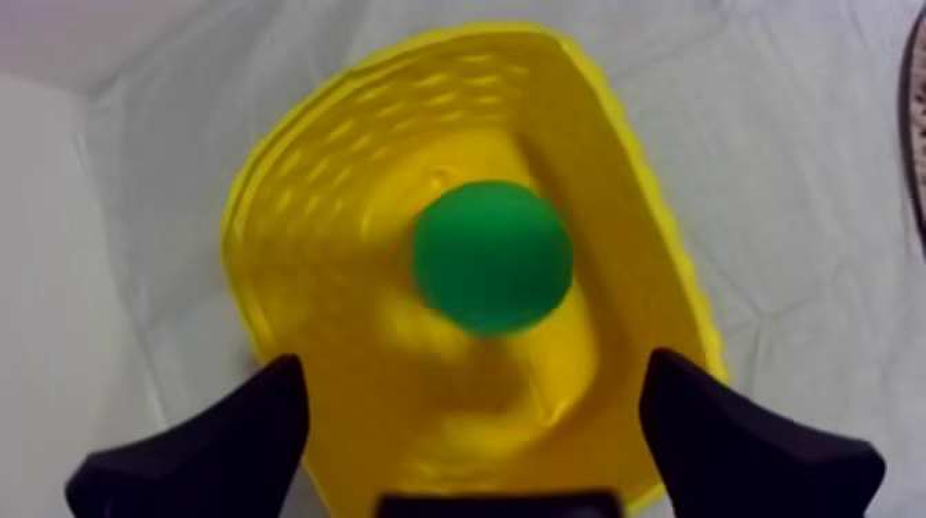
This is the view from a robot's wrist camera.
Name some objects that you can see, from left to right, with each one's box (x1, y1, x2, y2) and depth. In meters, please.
1. yellow plastic basket: [222, 23, 726, 518]; 0.310 m
2. green ball: [412, 180, 573, 336]; 0.265 m

